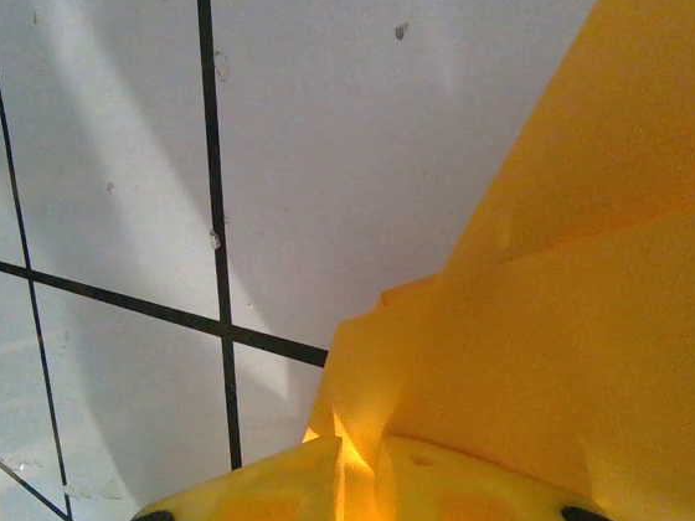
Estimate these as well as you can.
Do you think the spot at x=175, y=56 or the spot at x=480, y=122 is closer to the camera? The spot at x=480, y=122 is closer.
Which is nearer to us in this shot, the spot at x=480, y=396 or the spot at x=58, y=94? The nearer one is the spot at x=480, y=396.
Let me check the distance from the spot at x=175, y=56 to the spot at x=480, y=122. (Unit: meters) Just about 0.070 m.
In this picture, how far from the camera is the spot at x=191, y=390? (Unit: meters) It's roughly 0.124 m from the lens.
For this image, determine the depth of the spot at x=540, y=158. (Unit: meters) It's roughly 0.063 m from the lens.
Between the spot at x=540, y=158 and the spot at x=480, y=396, what's the distance? (Unit: meters) It's about 0.034 m.
What's the z-distance of the spot at x=370, y=216 from the camera? (Unit: meters) That's 0.084 m.
